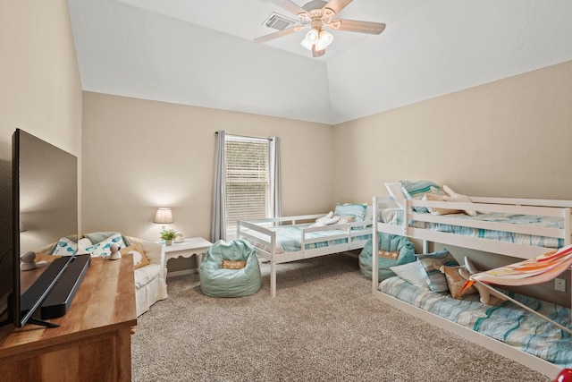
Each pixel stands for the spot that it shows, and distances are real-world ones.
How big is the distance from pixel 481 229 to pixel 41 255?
9.59 ft

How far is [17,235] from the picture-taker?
0.88 metres

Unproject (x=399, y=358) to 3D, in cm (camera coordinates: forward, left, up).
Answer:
(206, -83, -122)

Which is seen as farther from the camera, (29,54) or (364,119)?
(364,119)

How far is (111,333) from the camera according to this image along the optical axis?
100cm

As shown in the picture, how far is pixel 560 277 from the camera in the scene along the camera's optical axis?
2.65m

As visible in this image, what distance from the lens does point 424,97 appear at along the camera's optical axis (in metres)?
3.78

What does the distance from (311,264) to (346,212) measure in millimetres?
985

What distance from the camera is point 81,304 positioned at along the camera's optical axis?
1139 mm

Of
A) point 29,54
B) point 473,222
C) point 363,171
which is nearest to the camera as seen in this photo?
point 29,54

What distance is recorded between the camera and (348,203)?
4918mm

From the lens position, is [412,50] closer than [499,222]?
No

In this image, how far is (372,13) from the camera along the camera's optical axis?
289 cm

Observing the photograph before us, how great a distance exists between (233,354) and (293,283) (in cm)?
159

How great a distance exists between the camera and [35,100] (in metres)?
1.51

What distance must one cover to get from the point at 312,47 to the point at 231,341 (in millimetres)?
2635

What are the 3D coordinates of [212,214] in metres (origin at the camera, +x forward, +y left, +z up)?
(4.13, 1.08, -0.34)

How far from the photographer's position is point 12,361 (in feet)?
2.80

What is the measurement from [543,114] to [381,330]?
2650 mm

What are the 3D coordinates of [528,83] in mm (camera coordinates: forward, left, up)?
(2889, -2484, 1098)

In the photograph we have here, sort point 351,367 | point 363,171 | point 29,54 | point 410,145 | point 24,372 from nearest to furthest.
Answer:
point 24,372, point 29,54, point 351,367, point 410,145, point 363,171

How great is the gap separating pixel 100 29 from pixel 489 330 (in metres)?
4.56

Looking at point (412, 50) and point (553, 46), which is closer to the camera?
point (553, 46)
